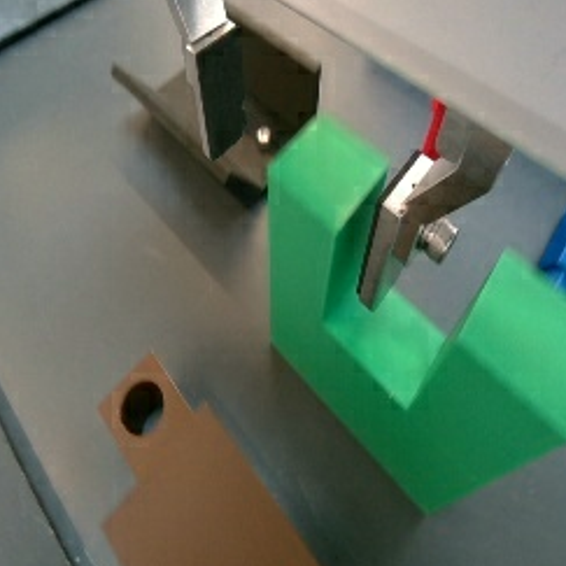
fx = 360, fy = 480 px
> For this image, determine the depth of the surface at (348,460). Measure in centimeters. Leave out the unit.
18.0
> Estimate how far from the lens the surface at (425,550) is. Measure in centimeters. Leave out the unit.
16.5
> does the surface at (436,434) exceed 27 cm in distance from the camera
no
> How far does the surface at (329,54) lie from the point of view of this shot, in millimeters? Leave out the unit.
318
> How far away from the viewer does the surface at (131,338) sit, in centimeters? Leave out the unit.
20.5
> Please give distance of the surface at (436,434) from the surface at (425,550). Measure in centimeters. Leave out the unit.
6.3
